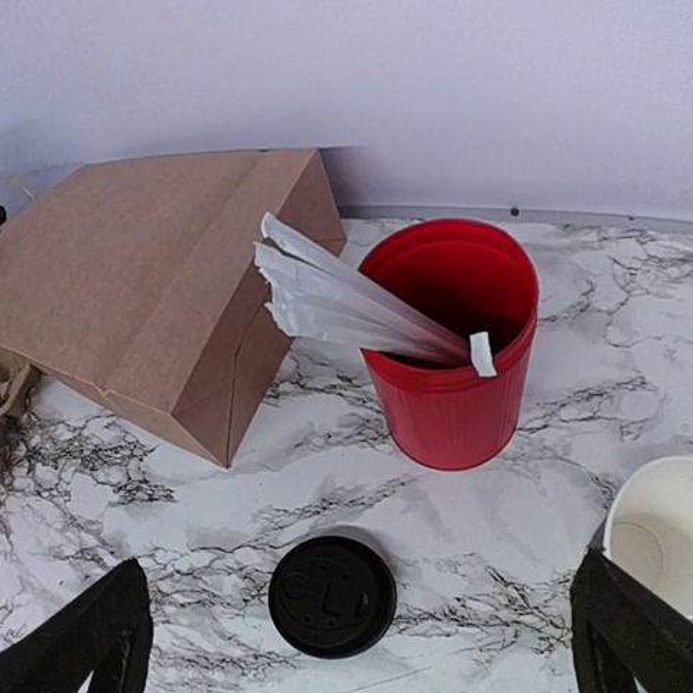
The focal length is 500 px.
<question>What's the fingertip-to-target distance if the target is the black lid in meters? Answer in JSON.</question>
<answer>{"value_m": 0.243}</answer>
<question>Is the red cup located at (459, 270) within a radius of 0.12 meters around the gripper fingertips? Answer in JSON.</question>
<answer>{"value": false}</answer>
